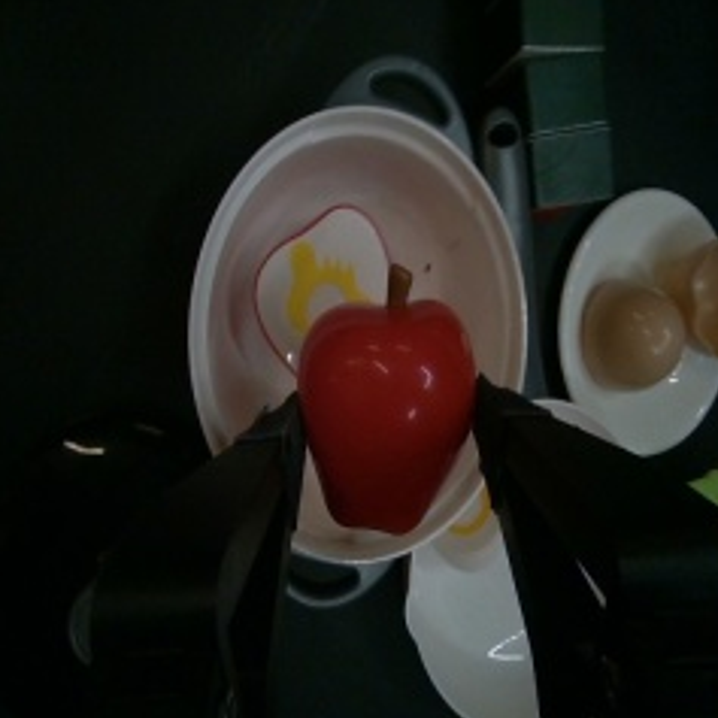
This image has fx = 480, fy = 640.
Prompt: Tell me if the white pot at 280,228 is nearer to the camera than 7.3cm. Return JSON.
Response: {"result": false}

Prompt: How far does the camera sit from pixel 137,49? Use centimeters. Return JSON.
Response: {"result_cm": 19.6}

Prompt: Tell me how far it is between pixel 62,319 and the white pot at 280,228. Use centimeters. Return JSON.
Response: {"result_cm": 9.3}

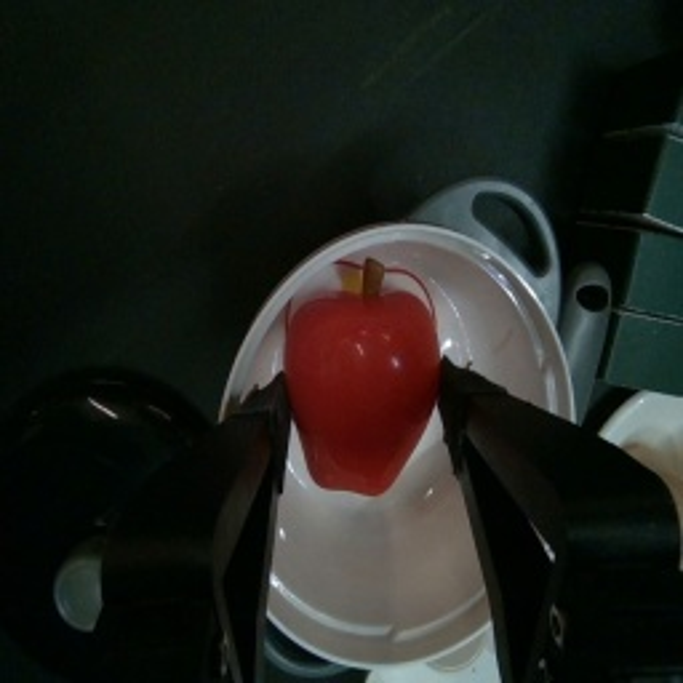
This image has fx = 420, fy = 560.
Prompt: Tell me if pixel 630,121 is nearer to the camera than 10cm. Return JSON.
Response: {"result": false}

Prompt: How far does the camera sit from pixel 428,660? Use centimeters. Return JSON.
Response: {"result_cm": 14.7}

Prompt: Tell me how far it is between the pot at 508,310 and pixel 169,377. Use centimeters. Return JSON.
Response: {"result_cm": 13.0}

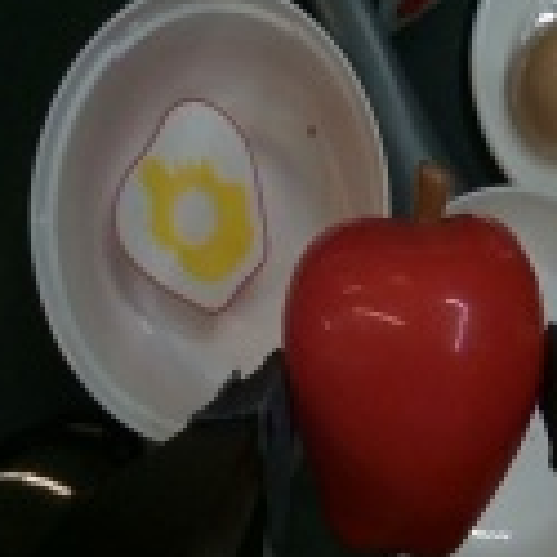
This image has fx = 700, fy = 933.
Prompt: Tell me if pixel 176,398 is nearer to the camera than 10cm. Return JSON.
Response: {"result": false}

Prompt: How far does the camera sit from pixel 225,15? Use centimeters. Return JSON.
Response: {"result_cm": 24.7}

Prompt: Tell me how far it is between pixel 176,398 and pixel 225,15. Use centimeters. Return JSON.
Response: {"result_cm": 10.2}

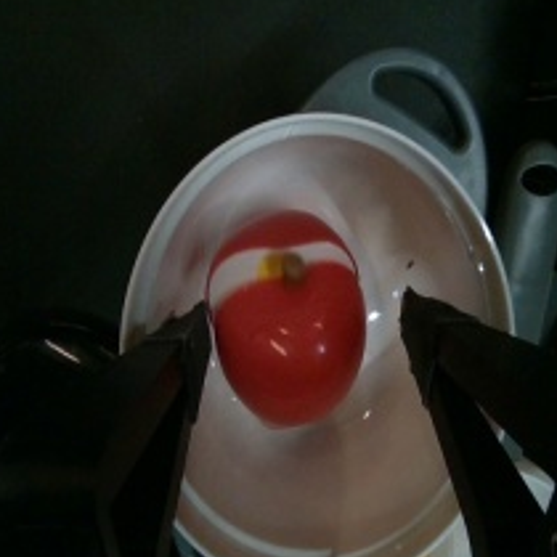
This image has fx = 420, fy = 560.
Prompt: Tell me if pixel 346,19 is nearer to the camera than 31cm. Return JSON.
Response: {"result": true}

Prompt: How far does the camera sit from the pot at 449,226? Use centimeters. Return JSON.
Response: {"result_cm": 12.1}

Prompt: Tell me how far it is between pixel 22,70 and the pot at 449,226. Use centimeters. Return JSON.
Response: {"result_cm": 15.8}

